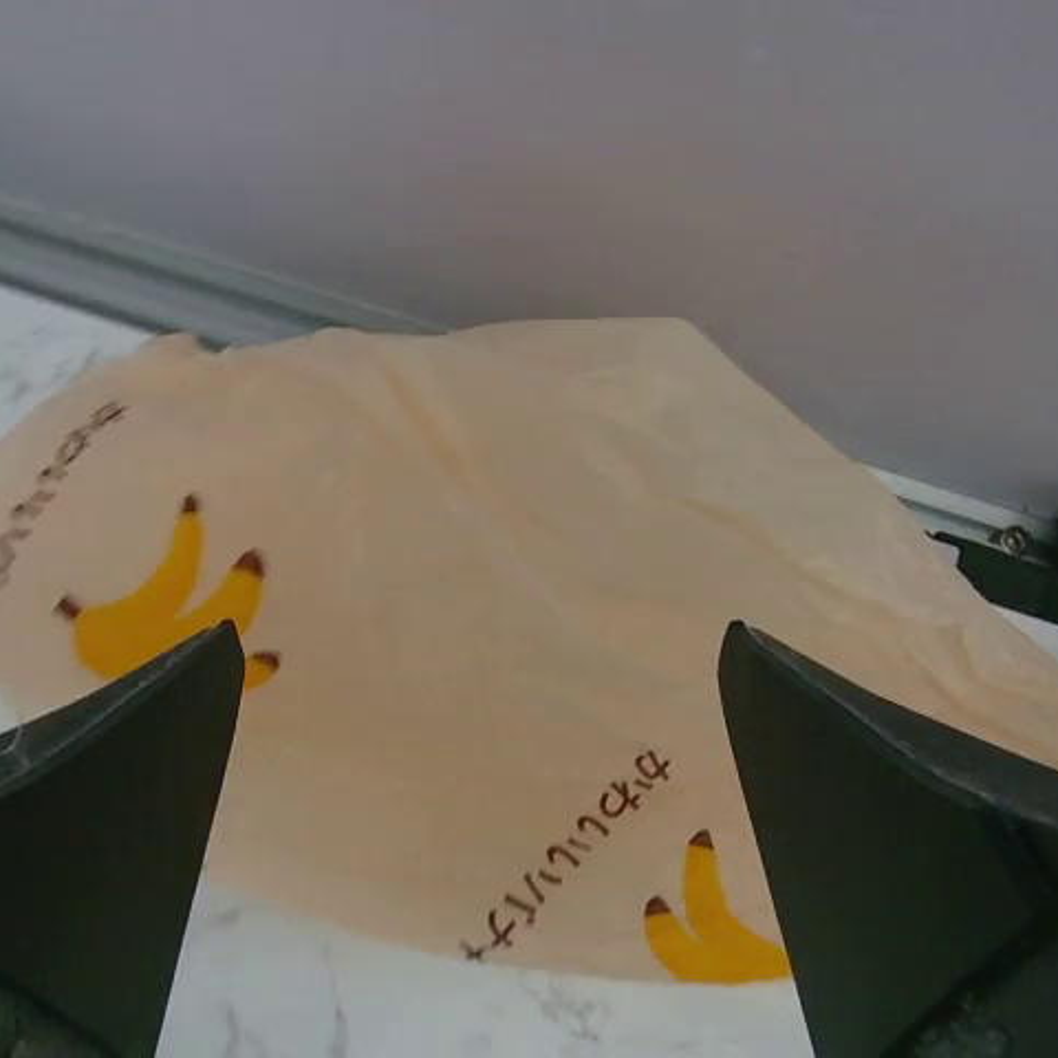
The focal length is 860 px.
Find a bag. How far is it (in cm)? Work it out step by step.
Location: (479, 545)
Edge pixels: (559, 322), (559, 968)
Span in the image = 968 - 322 = 646 px
Real span ≈ 17.3 cm
Depth = focal length * real span / span in the image = 860 * 17.3 / 646 = 23.0 cm
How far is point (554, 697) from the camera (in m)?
0.229
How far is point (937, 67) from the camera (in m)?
0.189
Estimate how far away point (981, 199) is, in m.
0.218
